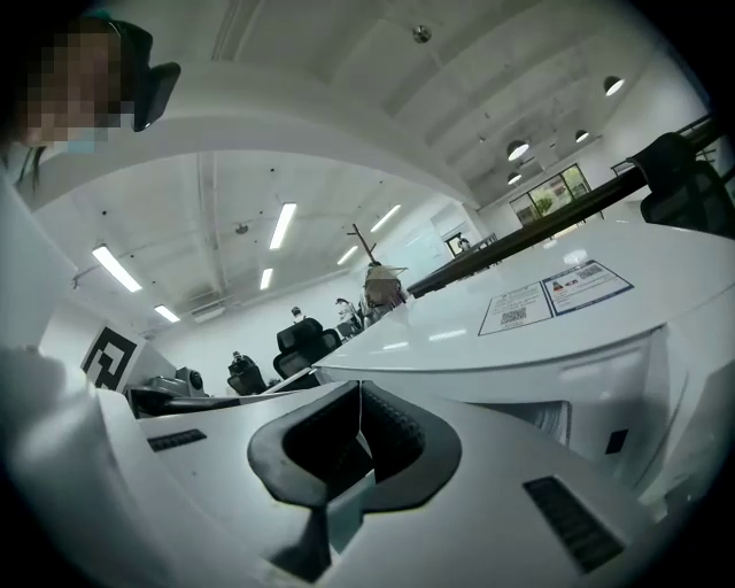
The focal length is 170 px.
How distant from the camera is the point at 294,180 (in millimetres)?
2520

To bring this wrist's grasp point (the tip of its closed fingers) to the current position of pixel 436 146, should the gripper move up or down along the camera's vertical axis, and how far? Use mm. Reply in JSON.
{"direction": "up", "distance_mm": 2833}

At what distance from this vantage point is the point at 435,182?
2.238 metres

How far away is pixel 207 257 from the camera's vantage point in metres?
2.634

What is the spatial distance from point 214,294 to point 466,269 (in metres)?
5.097

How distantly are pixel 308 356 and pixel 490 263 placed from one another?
44.95 inches

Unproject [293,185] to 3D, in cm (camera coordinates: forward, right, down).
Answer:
(259.2, -124.6, -183.8)

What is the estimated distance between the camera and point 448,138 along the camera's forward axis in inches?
95.92

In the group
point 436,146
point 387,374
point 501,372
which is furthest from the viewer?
point 436,146

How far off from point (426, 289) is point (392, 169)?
1.435 m

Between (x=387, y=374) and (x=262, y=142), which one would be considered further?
(x=262, y=142)

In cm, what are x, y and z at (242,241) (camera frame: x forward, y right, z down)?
(296.6, -244.5, -100.1)

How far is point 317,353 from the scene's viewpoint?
43.50 inches

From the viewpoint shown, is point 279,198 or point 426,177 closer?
point 426,177

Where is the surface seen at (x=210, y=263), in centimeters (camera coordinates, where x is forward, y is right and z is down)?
(280.0, -313.6, -57.4)

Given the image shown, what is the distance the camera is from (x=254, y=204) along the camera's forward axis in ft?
8.108

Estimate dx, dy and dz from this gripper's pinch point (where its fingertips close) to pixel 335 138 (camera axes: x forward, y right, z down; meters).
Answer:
(0.854, -0.199, -1.117)

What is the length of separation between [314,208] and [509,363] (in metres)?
3.887

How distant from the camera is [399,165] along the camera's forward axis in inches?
61.86

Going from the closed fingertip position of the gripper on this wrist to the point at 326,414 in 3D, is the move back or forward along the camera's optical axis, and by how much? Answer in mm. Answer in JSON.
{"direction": "back", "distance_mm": 34}

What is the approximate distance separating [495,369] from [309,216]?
3.957 m

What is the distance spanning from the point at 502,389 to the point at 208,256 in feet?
13.414

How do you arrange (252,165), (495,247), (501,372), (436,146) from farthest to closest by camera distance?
(436,146) → (252,165) → (495,247) → (501,372)

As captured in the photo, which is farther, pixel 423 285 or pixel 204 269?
pixel 204 269

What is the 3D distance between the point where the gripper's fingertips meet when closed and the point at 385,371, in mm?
41

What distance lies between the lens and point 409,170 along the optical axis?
1721 mm

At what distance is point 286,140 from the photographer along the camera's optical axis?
2.588 ft
